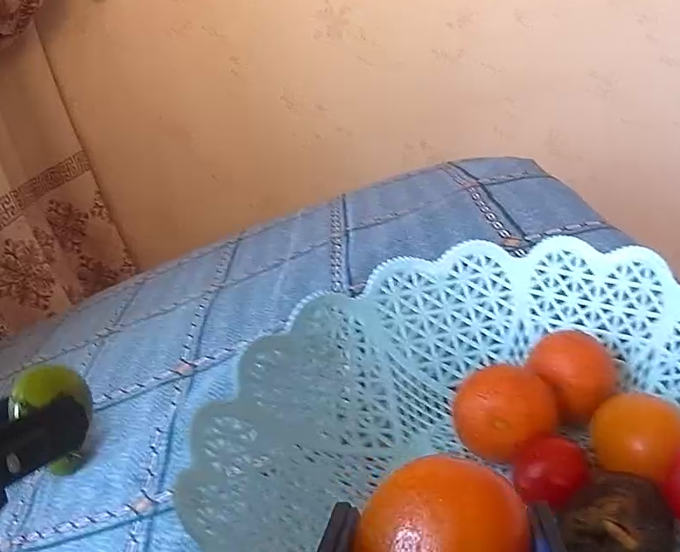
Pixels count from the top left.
**What's the depth of point <131, 268> in this frame in mm? Use a full sentence.**
Point <131, 268> appears at a camera distance of 1251 millimetres.

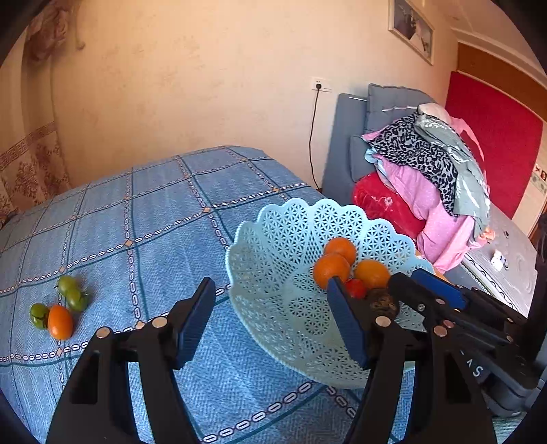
**What's the depth of point <210, 86> in this frame in mm? Use a full sentence.**
Point <210, 86> appears at a camera distance of 852 millimetres.

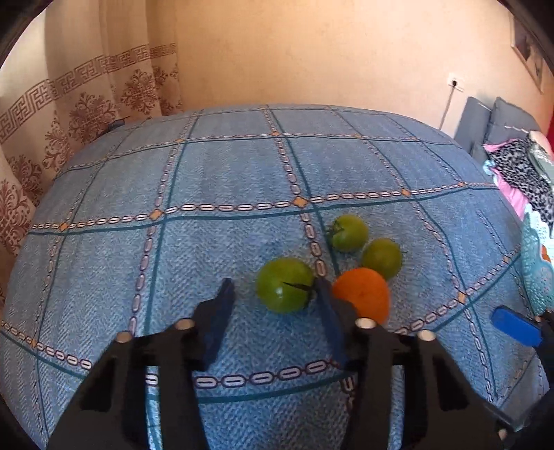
**What's the depth of point <435, 217> in this frame in mm? Use a full sentence.**
Point <435, 217> appears at a camera distance of 180 millimetres.

